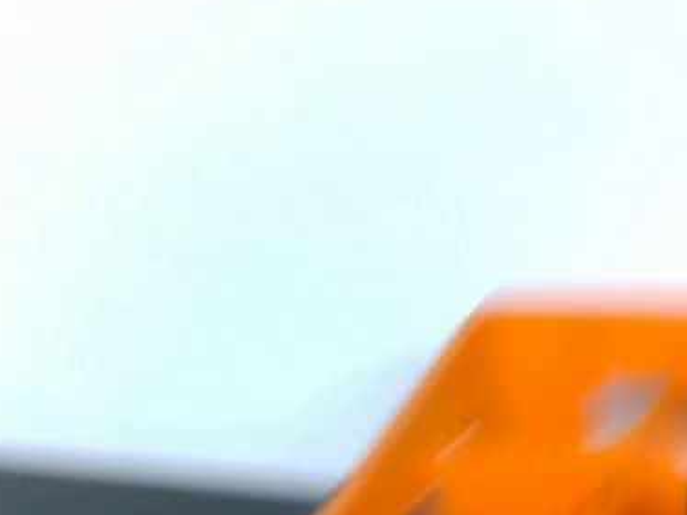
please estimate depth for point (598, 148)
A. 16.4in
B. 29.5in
A
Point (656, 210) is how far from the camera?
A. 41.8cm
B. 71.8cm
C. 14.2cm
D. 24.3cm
A
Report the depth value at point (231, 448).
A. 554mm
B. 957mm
A
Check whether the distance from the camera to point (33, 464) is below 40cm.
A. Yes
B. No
B
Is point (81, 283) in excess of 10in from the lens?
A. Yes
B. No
A
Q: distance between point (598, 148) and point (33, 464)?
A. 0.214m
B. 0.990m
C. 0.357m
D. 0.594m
C
